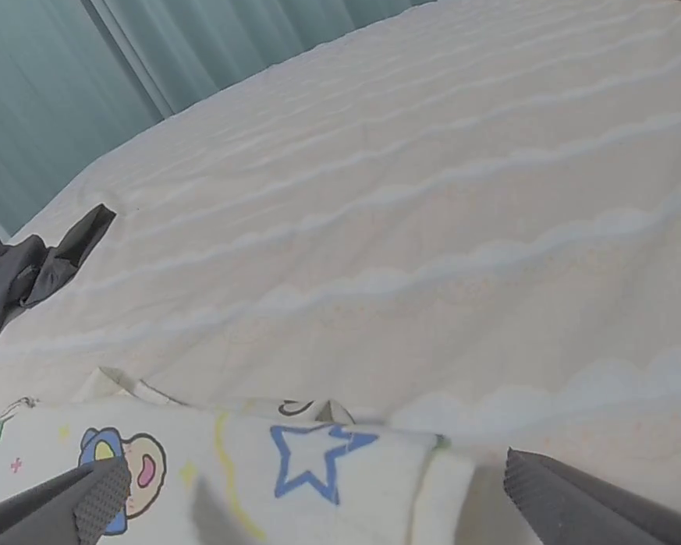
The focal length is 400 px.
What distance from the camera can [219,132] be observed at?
65.3 cm

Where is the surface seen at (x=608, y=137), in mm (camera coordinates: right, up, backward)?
(155, 76, -202)

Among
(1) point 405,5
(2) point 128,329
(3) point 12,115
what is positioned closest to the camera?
(2) point 128,329

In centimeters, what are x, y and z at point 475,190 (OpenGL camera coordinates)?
(7.5, 4.5, -21.8)

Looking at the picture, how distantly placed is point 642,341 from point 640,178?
0.10m

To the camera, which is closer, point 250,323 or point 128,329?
point 250,323

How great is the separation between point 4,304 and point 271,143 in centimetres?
38.7

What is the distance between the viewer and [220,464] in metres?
0.10

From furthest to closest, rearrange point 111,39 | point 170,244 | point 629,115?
point 111,39
point 170,244
point 629,115

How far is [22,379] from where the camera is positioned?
0.28 metres

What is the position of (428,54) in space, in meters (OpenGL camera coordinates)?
(0.118, 0.282, -0.483)

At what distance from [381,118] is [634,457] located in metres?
0.34

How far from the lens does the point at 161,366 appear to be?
21.4cm

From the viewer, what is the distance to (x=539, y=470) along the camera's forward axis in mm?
78

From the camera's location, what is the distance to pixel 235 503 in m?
0.10

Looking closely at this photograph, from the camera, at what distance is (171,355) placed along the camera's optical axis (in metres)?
0.22

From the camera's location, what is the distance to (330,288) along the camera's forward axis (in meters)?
0.21

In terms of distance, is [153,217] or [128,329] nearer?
[128,329]

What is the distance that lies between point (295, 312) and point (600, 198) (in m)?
0.16

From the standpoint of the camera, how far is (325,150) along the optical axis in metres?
0.35

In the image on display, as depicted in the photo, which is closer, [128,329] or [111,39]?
[128,329]

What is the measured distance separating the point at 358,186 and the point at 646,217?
178mm

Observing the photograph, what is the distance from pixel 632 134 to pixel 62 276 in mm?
534
